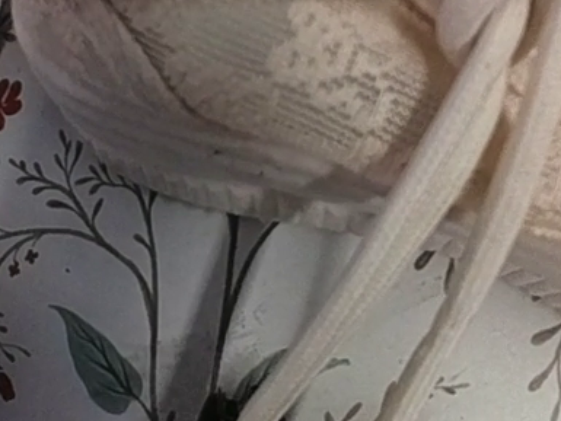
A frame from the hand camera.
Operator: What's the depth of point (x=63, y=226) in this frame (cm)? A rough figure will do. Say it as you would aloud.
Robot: twelve centimetres
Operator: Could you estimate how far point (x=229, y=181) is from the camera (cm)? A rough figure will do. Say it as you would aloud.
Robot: nine centimetres
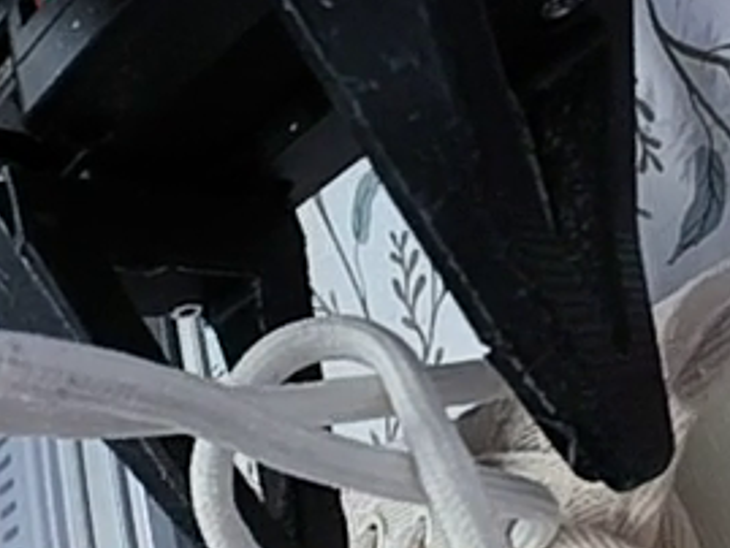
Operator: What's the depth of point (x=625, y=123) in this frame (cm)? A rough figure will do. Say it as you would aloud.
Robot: twelve centimetres
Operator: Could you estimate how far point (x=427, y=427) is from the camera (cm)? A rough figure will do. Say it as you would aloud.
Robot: nine centimetres
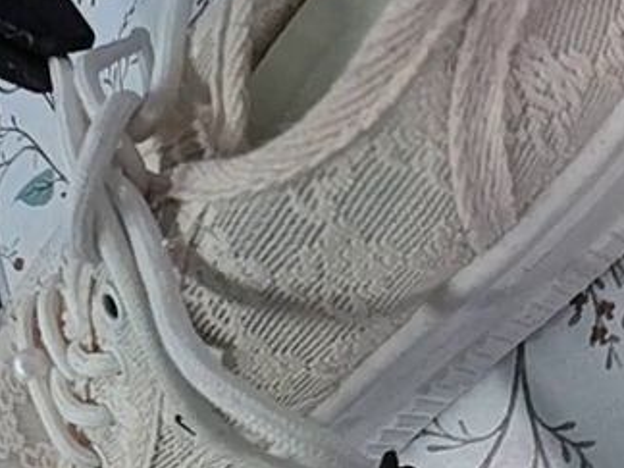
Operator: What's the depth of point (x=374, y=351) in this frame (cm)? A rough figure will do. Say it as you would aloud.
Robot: eleven centimetres
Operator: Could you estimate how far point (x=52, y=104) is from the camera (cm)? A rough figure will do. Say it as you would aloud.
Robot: twenty-six centimetres
